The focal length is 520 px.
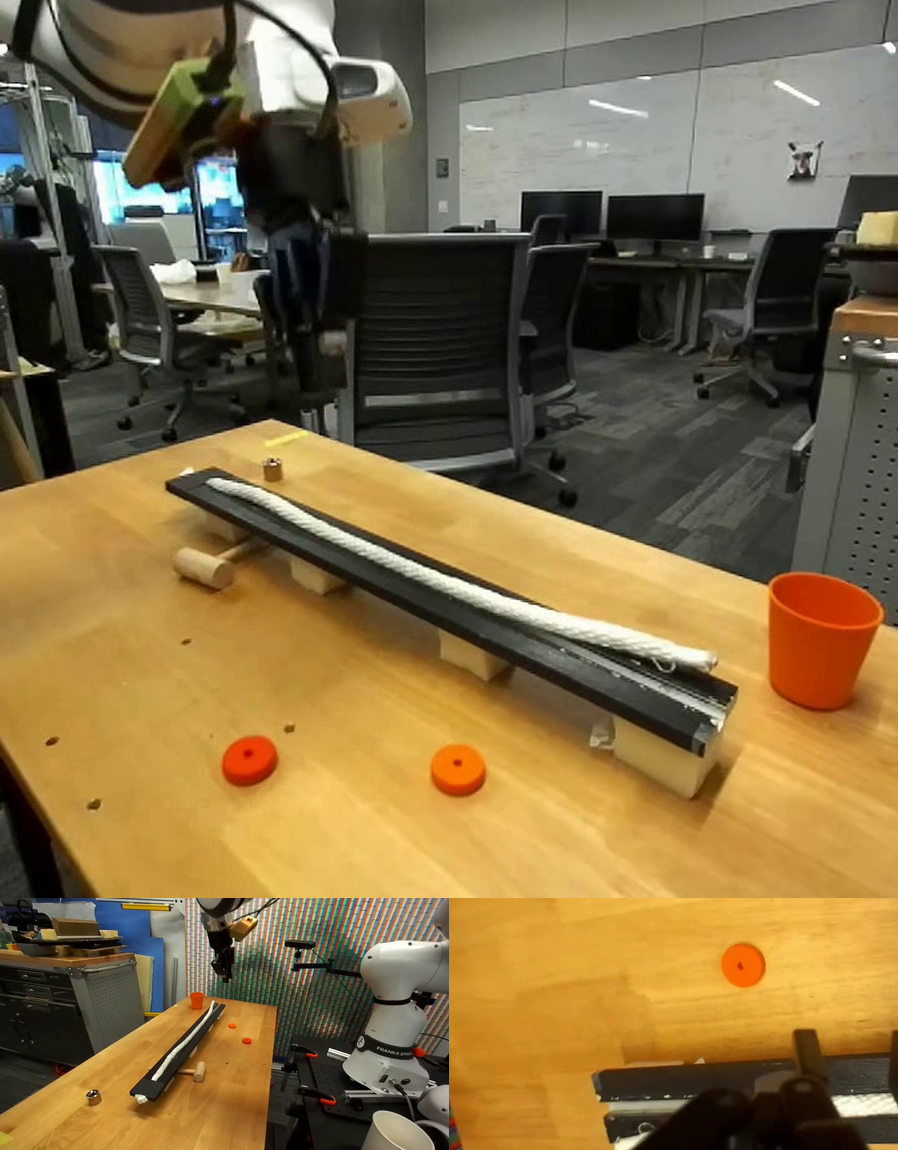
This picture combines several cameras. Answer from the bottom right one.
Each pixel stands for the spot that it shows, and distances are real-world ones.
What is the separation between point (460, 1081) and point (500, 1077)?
64 millimetres

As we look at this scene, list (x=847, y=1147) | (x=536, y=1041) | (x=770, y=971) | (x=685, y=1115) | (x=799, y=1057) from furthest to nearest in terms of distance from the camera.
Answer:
(x=536, y=1041), (x=770, y=971), (x=799, y=1057), (x=685, y=1115), (x=847, y=1147)

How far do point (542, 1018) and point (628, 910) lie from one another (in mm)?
160

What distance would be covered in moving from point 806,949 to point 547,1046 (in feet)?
0.998

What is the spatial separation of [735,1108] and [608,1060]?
0.437m

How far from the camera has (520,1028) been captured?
592 mm

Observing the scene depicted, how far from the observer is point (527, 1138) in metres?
0.632

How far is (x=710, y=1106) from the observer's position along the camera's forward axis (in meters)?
0.118

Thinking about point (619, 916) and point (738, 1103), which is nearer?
point (738, 1103)

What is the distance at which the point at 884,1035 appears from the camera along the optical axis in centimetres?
40.4

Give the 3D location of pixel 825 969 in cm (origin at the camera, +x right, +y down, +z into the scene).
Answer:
(12.6, -4.6, 41.5)

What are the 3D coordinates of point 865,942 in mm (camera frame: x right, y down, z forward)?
(153, -66, 393)

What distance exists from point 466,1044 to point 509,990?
0.328ft

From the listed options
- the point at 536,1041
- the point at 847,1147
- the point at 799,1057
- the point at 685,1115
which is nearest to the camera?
the point at 847,1147

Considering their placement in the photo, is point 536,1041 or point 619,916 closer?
point 619,916

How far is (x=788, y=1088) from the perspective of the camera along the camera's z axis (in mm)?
125

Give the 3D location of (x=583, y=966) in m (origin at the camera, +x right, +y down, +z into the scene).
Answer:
(-0.086, -0.057, 0.530)

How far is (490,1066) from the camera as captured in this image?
629 mm

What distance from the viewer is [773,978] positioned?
43.9cm

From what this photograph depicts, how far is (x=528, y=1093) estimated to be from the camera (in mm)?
613

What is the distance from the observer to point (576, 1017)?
55.1cm

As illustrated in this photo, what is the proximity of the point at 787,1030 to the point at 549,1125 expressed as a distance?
1.005ft

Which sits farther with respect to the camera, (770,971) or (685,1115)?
(770,971)
